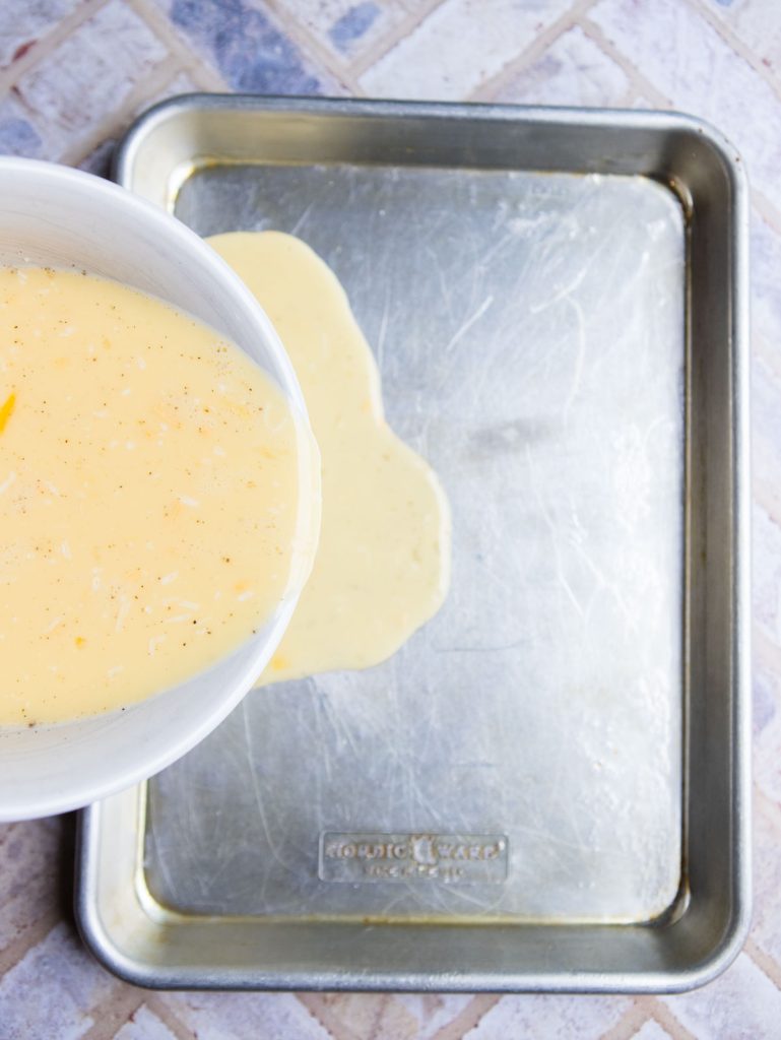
**I want to know how far pixel (538,334) is from the camera. Measure in meters. No need to be exact. Answer in JSON.**
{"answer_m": 0.60}

**Could you work out the distance between the puddle of egg mixture at (356,474) and the embossed logo on pan at (412,858) in meters? No need to be exact. Answer in JSON.**
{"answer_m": 0.14}

**Could you estimate how far the embossed logo on pan at (412,858) is from the camera in meters? No need to be exact. Answer in JSON.**
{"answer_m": 0.59}

**How far from the camera would you say the metal baking pan at (545,607) is in meters? No need to be exact. Answer in JSON.**
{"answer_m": 0.59}

